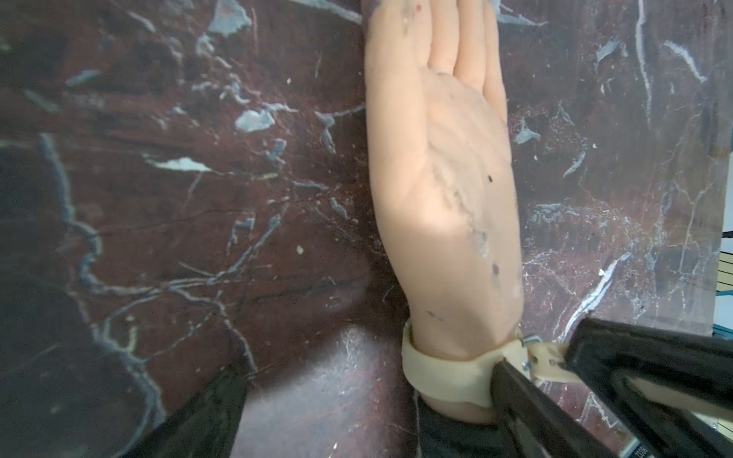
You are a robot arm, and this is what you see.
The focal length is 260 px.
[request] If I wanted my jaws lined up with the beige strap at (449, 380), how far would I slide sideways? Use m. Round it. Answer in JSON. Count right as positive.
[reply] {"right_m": 0.03}
